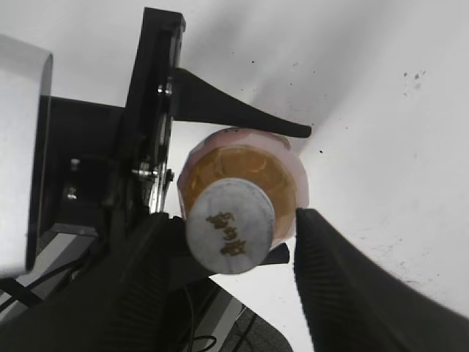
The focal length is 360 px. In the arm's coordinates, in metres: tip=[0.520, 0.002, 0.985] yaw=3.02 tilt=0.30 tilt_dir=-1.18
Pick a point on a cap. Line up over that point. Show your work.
Cap: at (229, 226)
Spot straight below the gripper: (232, 237)
Offset right in the picture ~ 0.000 m
Offset up in the picture ~ 0.006 m
Picture right, in the arm's axes = (cos(yaw), sin(yaw)) = (cos(3.02), sin(3.02)) = (-0.993, 0.121)
Picture up, in the arm's axes = (-sin(yaw), cos(yaw)) = (-0.121, -0.993)
Move = offset right * picture right + offset up * picture up = 0.000 * (-0.993, 0.121) + 0.006 * (-0.121, -0.993) = (-0.001, -0.006) m
Target = tip + move = (0.520, 0.002) + (-0.001, -0.006) = (0.519, -0.004) m
Distance to move = sqrt((-0.001)**2 + (-0.006)**2) = 0.006 m
Lined up already (within 0.02 m)? 0.006 < 0.02, so yes
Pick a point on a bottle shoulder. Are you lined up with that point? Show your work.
Bottle shoulder: at (249, 165)
Spot straight below the gripper: (232, 237)
Offset right in the picture ~ 0.004 m
Offset up in the picture ~ 0.021 m
Picture right, in the arm's axes = (cos(yaw), sin(yaw)) = (cos(3.02), sin(3.02)) = (-0.993, 0.121)
Picture up, in the arm's axes = (-sin(yaw), cos(yaw)) = (-0.121, -0.993)
Move = offset right * picture right + offset up * picture up = 0.004 * (-0.993, 0.121) + 0.021 * (-0.121, -0.993) = (-0.007, -0.020) m
Target = tip + move = (0.520, 0.002) + (-0.007, -0.020) = (0.513, -0.018) m
Distance to move = sqrt((-0.007)**2 + (-0.020)**2) = 0.021 m
Lined up (within 0.02 m)? 0.021 >= 0.02, so no
